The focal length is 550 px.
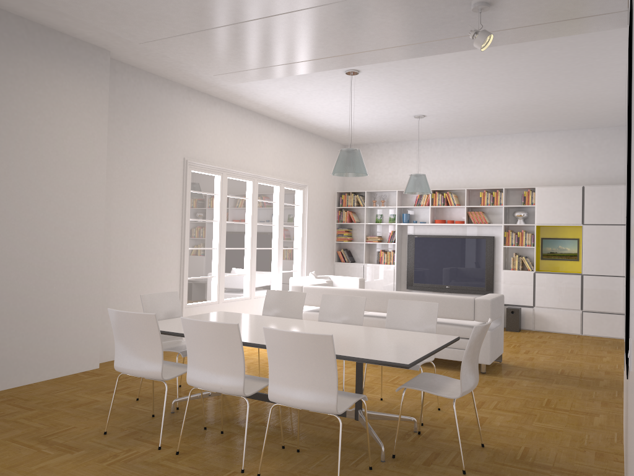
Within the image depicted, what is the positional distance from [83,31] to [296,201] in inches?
204

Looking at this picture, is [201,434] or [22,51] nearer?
[201,434]

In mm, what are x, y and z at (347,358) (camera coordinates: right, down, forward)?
(192, 843, 3508)

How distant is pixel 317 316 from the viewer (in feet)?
23.5

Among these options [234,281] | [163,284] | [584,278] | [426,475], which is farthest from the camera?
[584,278]

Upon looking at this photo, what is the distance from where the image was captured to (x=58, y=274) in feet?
18.3

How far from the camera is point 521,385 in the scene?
5.74 metres

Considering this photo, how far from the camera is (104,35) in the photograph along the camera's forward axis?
18.4 ft

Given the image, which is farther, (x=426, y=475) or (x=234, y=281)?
(x=234, y=281)

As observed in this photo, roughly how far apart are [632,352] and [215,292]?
22.1ft

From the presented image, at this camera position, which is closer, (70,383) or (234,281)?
(70,383)

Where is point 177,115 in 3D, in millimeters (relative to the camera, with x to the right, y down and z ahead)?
(-1854, -1471, 7289)

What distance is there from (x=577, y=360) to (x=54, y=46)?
7.12 m

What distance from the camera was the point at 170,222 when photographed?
7197 millimetres

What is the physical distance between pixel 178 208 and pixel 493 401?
4540mm

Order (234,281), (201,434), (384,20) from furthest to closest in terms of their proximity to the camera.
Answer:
(234,281) > (384,20) > (201,434)

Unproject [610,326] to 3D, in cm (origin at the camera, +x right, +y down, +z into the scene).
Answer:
(475, 161, 888)

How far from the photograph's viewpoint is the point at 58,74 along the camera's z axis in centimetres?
554

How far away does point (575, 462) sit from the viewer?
3.72 meters

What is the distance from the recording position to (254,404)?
4836 millimetres

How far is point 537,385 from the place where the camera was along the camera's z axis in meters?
5.75

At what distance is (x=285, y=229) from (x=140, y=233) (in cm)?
341

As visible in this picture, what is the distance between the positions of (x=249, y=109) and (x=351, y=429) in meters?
5.76
